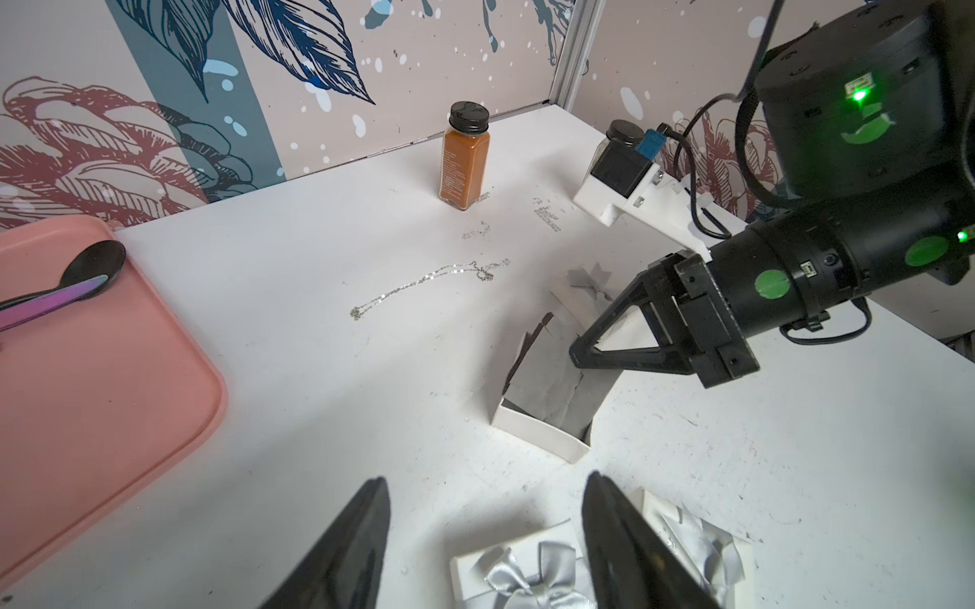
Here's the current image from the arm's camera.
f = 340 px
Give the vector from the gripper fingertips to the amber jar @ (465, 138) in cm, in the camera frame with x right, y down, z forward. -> (-2.2, -21.1, 27.4)
